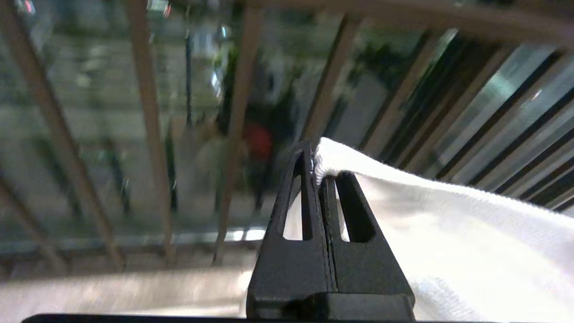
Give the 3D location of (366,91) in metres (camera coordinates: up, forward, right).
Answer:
(0.121, 0.531, 0.137)

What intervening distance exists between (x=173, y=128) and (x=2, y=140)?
26.1 cm

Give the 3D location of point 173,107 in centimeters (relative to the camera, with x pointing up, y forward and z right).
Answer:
(8.7, 49.5, -18.4)

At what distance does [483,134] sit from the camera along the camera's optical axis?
65.9 cm

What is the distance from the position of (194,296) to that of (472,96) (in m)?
0.863

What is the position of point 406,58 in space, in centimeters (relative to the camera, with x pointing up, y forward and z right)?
(16.6, 49.0, 19.3)

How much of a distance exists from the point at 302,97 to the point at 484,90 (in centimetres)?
35.2

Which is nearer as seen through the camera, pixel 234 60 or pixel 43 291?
pixel 234 60

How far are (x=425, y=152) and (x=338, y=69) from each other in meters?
0.313

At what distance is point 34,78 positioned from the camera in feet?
1.366

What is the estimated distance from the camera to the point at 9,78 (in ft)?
1.350

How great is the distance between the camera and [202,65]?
1.484 ft

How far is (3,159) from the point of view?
510 millimetres

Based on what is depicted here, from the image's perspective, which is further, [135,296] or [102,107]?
[135,296]

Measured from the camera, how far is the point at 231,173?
64.4 cm

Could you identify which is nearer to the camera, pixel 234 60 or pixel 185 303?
pixel 234 60

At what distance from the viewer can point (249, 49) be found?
44.3 centimetres

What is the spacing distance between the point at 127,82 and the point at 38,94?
0.125m

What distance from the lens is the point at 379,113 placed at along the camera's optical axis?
0.573 metres

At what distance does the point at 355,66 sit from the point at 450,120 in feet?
0.854

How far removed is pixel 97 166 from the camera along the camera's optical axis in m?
0.561
